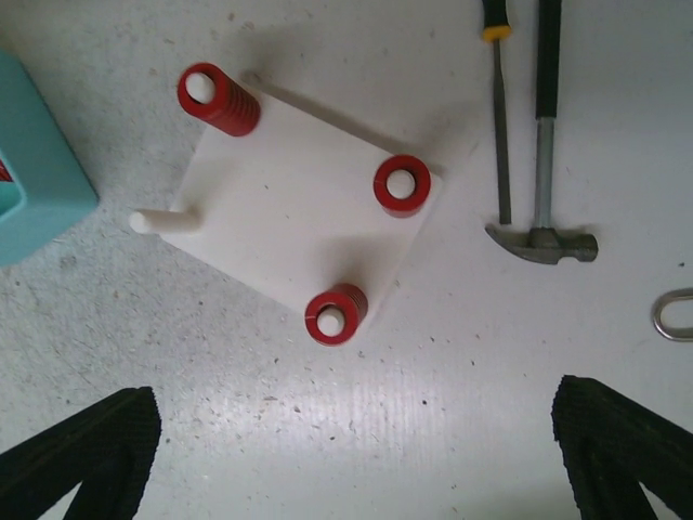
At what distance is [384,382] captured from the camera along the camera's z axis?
0.290 m

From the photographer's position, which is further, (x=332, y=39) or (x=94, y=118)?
(x=94, y=118)

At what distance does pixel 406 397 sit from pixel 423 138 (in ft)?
0.574

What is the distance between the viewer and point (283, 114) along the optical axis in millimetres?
279

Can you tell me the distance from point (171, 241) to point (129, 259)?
45 mm

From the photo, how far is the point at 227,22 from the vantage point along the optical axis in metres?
0.292

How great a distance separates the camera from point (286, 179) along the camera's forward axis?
277 mm

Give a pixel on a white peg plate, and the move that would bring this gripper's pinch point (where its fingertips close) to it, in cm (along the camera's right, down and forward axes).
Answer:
(293, 217), offset (-3.3, -6.0, 18.2)

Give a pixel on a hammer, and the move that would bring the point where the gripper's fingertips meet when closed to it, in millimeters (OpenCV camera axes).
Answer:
(541, 232), offset (121, -49, 161)

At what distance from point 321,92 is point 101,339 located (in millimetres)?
247

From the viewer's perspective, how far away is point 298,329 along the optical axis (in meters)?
0.297

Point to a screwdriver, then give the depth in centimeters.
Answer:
[497, 108], 26.6 centimeters

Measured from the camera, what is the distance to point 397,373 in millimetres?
288

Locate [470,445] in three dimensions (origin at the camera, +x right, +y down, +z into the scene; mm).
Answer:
(86, 127, 284)

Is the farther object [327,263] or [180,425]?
[180,425]

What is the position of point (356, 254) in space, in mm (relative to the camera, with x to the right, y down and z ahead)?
(9, -3, 273)

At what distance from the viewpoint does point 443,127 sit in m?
0.275

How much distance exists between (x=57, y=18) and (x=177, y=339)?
0.254m

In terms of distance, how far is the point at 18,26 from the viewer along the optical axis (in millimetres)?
314

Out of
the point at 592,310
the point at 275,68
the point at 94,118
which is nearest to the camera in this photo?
the point at 592,310
